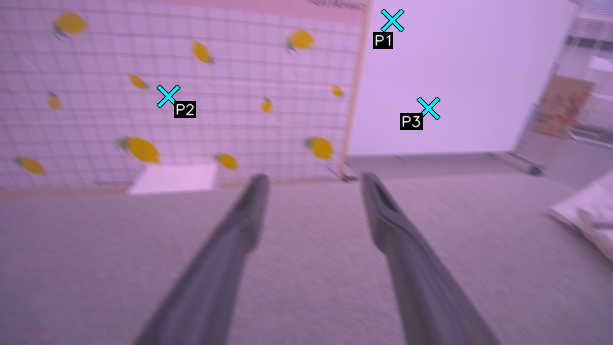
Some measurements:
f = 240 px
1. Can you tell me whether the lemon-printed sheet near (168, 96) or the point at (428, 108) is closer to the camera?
The lemon-printed sheet near (168, 96).
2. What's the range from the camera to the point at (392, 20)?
35.4 inches.
